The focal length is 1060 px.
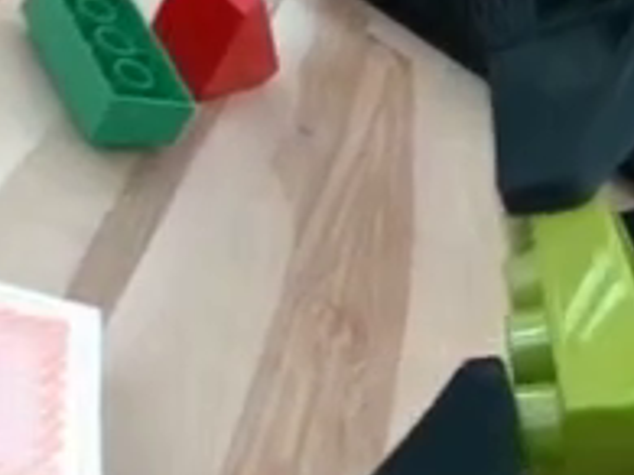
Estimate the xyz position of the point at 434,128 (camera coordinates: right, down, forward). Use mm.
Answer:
(56, -51, 496)

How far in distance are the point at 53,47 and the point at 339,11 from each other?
20.2 centimetres

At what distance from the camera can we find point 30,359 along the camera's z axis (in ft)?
0.840

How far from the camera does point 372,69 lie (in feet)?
1.662

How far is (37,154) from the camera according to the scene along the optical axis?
0.338 m

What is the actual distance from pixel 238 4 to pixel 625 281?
292 millimetres

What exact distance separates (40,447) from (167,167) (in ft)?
0.472

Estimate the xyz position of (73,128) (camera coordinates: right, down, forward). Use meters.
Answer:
(-0.076, -0.035, 0.355)

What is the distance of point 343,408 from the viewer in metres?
0.327

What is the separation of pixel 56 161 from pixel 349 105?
0.159 m

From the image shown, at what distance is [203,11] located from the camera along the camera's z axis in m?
0.386

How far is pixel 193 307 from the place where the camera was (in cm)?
32.5

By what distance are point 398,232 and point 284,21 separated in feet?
0.431

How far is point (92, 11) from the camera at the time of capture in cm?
37.5

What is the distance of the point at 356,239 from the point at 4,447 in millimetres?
183

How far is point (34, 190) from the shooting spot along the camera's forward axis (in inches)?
12.80

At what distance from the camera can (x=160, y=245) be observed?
13.25 inches

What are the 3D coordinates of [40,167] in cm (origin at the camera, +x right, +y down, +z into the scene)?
(-8.1, -2.1, 33.4)
